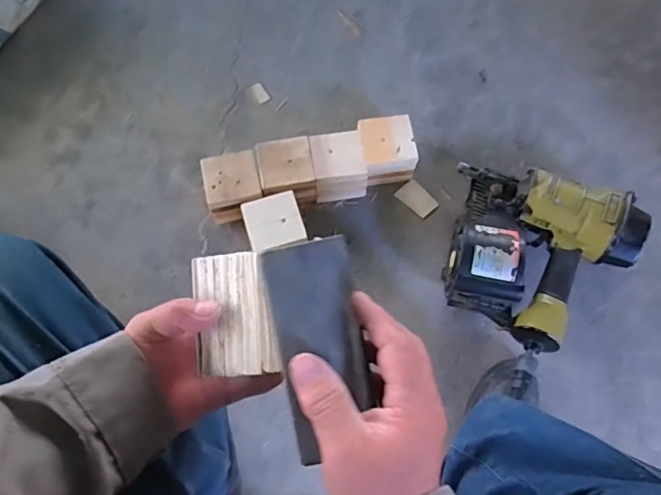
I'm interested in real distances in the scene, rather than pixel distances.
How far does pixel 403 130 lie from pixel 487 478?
0.561 meters

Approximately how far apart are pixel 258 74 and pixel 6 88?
1.706 feet

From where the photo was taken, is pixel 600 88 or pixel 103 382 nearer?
pixel 103 382

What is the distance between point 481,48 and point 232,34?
0.535 m

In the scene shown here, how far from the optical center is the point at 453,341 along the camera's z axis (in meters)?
0.811

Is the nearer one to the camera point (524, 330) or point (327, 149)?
point (524, 330)

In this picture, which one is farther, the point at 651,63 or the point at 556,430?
the point at 651,63

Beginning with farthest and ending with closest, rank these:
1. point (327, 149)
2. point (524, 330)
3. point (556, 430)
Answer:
point (327, 149)
point (524, 330)
point (556, 430)

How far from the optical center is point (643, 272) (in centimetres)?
86.2

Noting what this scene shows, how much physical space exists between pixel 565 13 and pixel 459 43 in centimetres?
24.0

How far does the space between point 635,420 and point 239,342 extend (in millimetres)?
691

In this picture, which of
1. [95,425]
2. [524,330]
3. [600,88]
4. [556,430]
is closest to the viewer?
[95,425]

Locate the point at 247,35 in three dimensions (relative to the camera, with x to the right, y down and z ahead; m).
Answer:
(-0.177, -0.454, 1.096)

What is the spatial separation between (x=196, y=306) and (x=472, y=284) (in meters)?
0.494

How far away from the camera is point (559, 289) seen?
2.562 ft

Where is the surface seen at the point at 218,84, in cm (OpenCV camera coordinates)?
(-22.9, -33.3, 104.2)

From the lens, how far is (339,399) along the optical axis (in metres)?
0.304

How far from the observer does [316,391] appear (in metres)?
0.304

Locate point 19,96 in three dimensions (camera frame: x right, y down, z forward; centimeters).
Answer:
(-63.5, -30.8, 104.4)

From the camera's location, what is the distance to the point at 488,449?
0.621m

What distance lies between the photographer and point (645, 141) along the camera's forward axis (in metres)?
0.949

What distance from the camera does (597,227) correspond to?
799 mm

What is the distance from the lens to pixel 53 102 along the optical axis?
3.418 feet
